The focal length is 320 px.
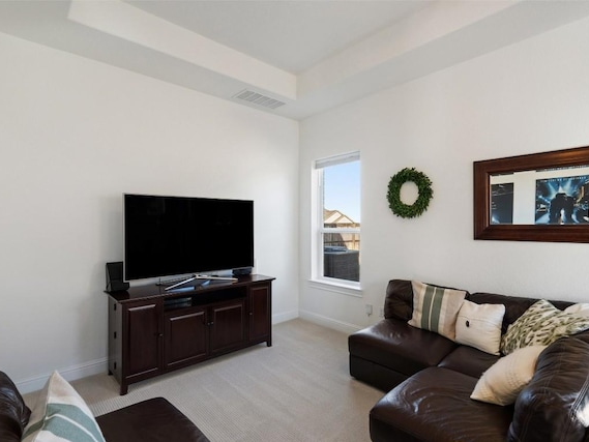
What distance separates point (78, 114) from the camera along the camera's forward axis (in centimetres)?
288

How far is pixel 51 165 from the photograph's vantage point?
2.76 metres

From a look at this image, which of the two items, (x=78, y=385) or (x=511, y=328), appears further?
(x=78, y=385)

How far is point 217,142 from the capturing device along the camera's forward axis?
3.81 metres

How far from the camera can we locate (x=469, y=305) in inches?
101

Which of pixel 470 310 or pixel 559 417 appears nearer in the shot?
pixel 559 417

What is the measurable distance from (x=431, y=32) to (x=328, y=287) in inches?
116

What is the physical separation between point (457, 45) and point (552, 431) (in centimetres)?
275

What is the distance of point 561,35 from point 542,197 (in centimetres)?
123

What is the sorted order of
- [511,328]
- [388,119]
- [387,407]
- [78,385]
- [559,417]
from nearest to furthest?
[559,417], [387,407], [511,328], [78,385], [388,119]

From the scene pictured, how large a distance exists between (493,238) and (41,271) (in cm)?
384

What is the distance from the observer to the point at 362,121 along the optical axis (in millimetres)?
3820

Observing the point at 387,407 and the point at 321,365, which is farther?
the point at 321,365

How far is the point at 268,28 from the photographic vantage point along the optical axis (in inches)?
115

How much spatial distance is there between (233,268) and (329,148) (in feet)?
6.47

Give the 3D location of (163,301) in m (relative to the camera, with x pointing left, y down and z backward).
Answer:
(1.12, 0.69, -2.78)

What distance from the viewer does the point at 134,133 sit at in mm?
3188

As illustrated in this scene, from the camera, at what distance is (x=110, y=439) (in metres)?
1.37

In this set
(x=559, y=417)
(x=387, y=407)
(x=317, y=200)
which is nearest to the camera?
(x=559, y=417)

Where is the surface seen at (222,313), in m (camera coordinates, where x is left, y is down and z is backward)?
(0.71, 0.90, -3.17)

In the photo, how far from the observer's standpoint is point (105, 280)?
3027mm

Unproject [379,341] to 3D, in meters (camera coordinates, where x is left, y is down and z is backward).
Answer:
(-0.69, 0.97, -2.61)

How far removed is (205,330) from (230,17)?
280cm
